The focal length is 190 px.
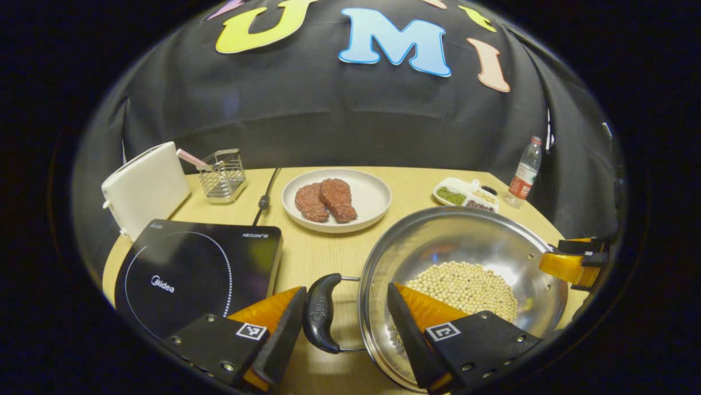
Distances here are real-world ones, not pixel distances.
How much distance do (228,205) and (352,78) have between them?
1.652 feet

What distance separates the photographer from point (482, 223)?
8.92 inches

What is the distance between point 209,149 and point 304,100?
1.209 ft

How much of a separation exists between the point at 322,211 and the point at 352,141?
31.2cm

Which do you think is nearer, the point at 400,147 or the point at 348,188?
the point at 348,188

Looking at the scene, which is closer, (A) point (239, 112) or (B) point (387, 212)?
(B) point (387, 212)

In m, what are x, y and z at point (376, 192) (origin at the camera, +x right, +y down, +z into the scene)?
(0.057, -0.012, 0.399)

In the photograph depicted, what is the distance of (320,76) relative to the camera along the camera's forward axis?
0.417 meters

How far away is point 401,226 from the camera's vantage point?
0.684 feet

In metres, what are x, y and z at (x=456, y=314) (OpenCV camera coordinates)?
(0.067, 0.084, 0.080)

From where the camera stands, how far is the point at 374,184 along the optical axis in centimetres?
41.6

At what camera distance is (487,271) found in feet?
0.665

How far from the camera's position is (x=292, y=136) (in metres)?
0.511

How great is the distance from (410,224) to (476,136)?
593mm

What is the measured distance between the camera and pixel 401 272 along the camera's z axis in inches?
8.06

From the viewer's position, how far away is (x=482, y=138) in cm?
54.0

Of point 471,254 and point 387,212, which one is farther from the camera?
point 387,212

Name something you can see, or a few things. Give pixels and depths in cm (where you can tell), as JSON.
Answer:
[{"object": "sectioned dish", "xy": [467, 193], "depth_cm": 39.0}, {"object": "induction cooktop", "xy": [196, 271]}, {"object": "pot", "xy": [458, 242], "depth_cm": 23.6}, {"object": "wooden table", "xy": [326, 257], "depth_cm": 25.7}, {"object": "white toaster", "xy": [144, 187]}, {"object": "bottle", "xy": [525, 172]}]
